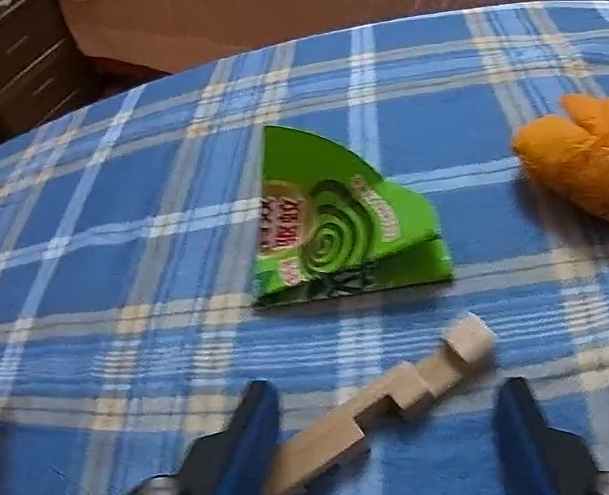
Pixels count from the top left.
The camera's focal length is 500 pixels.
**Question:** depth of the surface at column 327, row 88
**Answer:** About 24.2 cm from the camera.

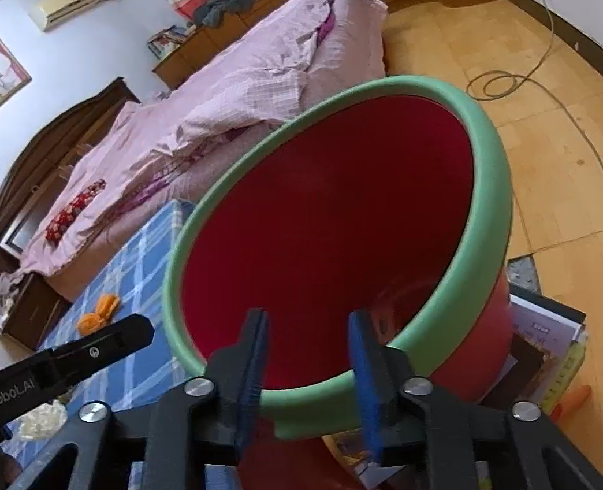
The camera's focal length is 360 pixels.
**Question:** depth of the surface at column 145, row 24
**Answer:** About 312.9 cm from the camera.

